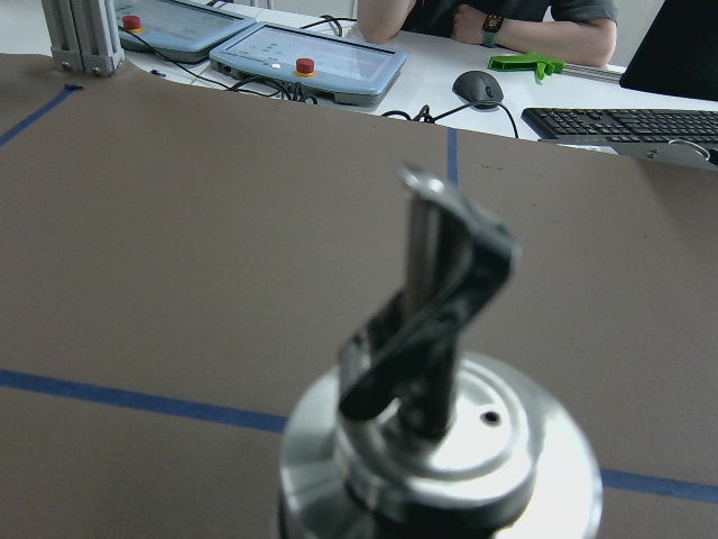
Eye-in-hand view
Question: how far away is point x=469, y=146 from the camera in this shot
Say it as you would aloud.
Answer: Fifty-six centimetres

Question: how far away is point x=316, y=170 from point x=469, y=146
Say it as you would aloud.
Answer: Eighteen centimetres

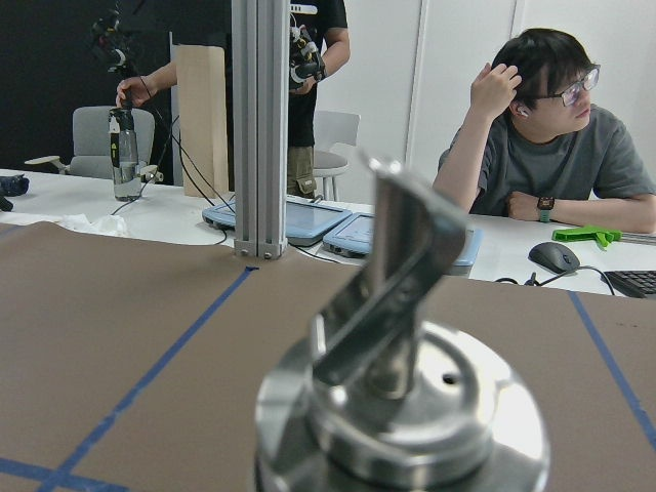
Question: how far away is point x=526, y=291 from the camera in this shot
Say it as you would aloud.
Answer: Fifty-nine centimetres

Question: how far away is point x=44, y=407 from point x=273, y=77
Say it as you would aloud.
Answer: Forty centimetres

